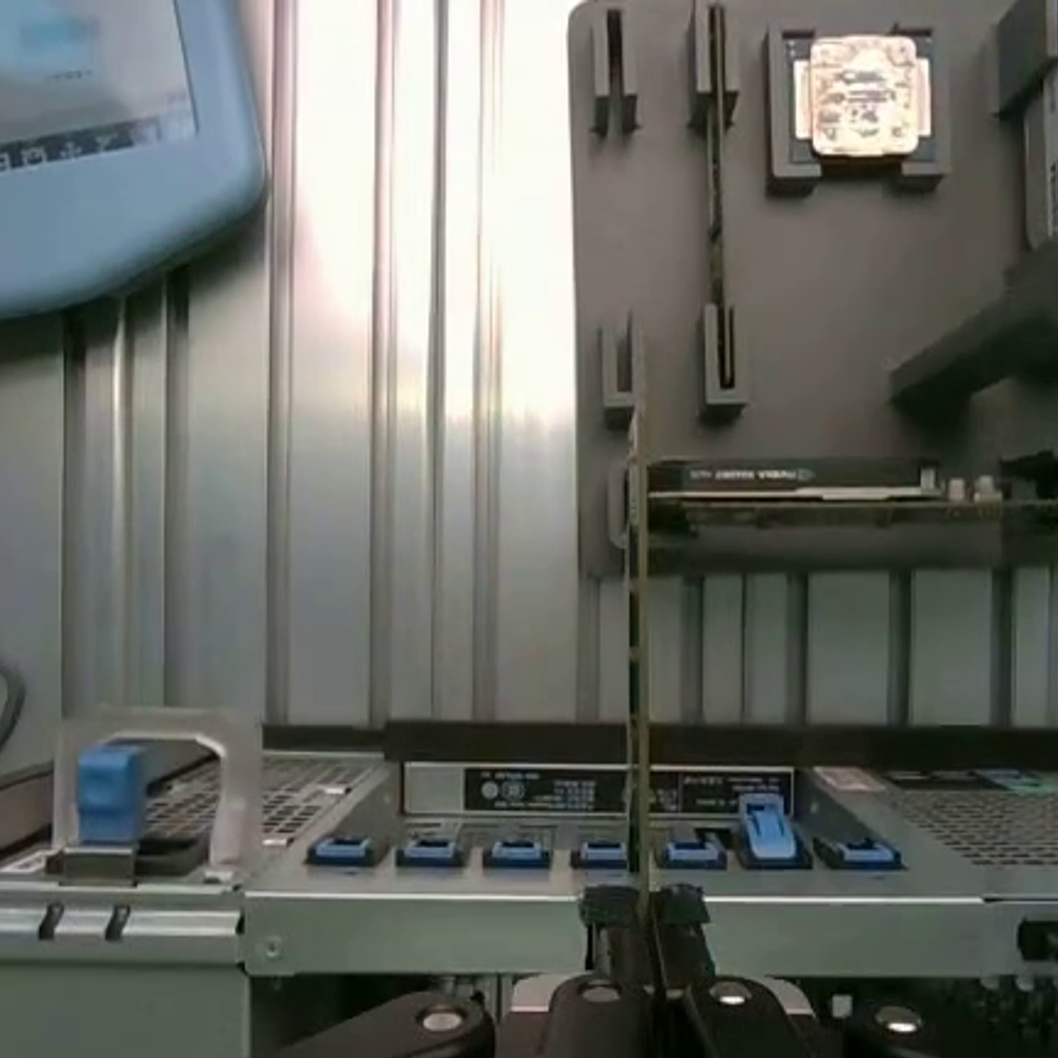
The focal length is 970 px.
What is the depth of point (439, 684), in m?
0.367
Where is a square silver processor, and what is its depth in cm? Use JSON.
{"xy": [868, 79], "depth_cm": 34.6}
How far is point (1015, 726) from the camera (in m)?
0.370
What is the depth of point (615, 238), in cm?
35.9
